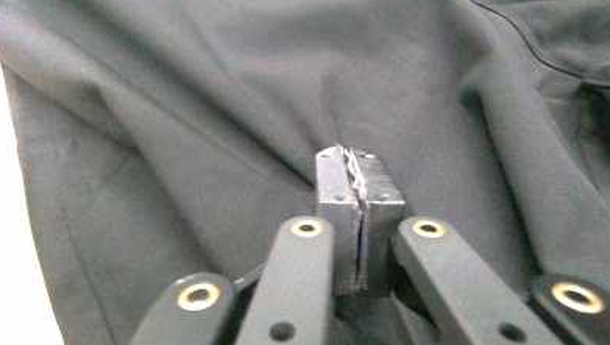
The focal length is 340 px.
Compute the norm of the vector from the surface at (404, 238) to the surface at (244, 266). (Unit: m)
It's about 0.064 meters.

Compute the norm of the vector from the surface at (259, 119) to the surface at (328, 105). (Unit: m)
It's about 0.036 meters.

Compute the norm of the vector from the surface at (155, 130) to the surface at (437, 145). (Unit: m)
It's about 0.129 meters.

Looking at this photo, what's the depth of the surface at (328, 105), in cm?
The surface at (328, 105) sits about 16.4 centimeters away.

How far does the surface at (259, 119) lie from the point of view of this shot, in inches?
5.9 inches.

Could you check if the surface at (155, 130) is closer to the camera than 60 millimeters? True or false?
false

